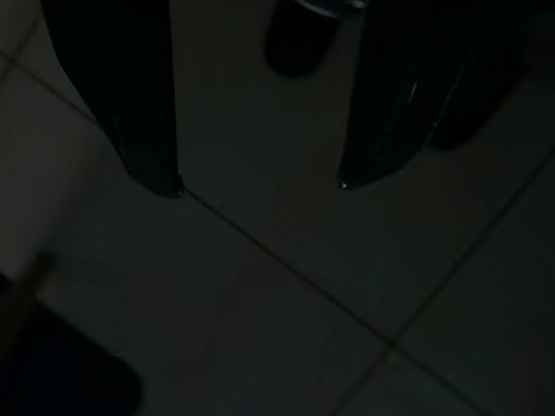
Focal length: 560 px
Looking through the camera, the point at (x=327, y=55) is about 26.6 in away.
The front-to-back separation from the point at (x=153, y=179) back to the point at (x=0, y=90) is 23.4 in.
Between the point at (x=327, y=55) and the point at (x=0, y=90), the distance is 16.4 in.
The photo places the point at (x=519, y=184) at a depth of 27.6 in.
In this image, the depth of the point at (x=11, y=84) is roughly 27.3 in.
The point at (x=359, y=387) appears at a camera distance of 28.3 in.
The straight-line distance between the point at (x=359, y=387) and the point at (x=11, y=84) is 23.5 in.
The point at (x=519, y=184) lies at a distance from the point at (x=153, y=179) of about 26.7 in.
